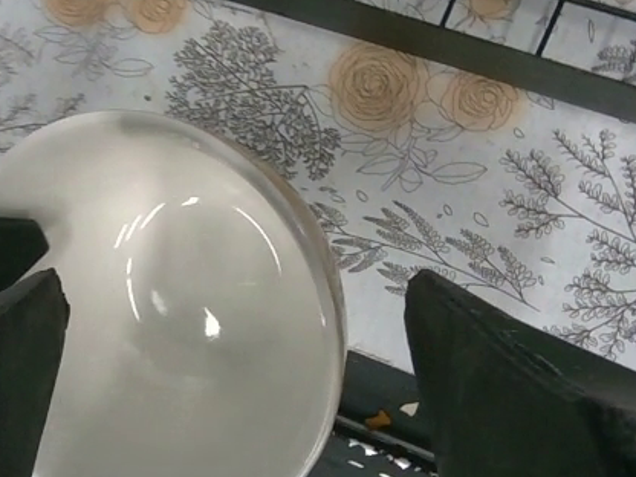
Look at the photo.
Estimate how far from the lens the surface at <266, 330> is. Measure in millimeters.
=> 190 millimeters
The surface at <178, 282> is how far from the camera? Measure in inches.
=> 7.9 inches
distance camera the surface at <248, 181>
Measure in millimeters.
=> 160 millimeters
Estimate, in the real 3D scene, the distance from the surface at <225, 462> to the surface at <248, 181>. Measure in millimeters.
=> 77 millimeters
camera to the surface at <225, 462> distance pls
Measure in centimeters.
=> 17.8 centimeters
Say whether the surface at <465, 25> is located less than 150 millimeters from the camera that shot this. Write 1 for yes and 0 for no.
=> 0
